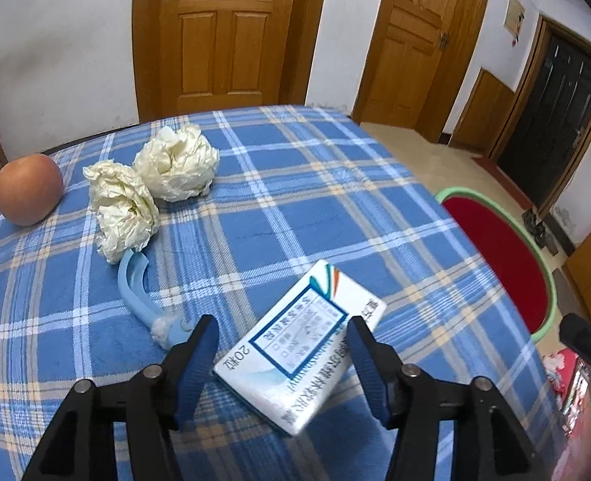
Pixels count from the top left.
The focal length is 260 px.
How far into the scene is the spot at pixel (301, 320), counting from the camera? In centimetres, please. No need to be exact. around 13 centimetres
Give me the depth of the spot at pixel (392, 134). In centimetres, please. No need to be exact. around 185 centimetres
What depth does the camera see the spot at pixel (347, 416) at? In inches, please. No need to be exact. around 4 inches
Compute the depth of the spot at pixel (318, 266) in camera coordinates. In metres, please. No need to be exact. around 0.15 metres
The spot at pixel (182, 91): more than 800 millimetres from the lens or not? yes
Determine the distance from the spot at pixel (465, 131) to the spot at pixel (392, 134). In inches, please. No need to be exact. around 36 inches
